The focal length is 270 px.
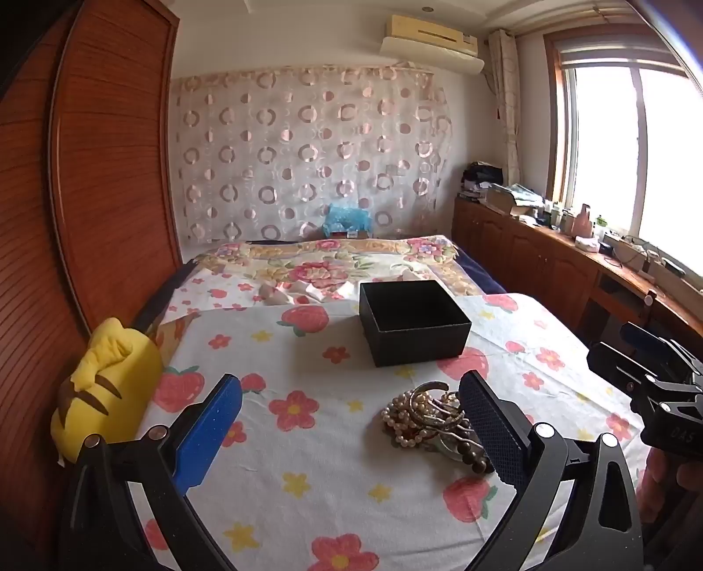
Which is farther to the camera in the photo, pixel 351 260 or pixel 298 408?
pixel 351 260

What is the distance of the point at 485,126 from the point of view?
1844mm

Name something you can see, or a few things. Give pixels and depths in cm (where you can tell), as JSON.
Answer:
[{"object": "yellow plush", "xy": [106, 387]}, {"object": "black box", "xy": [413, 323]}, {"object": "white cloth", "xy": [308, 461], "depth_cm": 21.8}]

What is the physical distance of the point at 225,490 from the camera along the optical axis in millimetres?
178

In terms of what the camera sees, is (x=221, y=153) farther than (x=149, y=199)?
Yes

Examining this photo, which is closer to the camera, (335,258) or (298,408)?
(298,408)

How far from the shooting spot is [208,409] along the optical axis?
0.258 ft

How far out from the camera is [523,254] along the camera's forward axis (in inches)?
56.92

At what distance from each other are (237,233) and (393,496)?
2204mm

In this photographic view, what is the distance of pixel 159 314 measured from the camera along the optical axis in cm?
74.5

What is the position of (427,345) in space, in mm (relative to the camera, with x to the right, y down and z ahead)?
(96, 59, 326)

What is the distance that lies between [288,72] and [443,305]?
211.9cm

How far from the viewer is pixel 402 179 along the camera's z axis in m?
2.02

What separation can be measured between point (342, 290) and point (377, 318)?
606 mm

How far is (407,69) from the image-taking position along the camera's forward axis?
60.90 inches

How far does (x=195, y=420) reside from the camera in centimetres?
7.1

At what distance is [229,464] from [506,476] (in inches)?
9.52

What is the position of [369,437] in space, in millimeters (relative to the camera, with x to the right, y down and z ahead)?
(18, 139, 245)
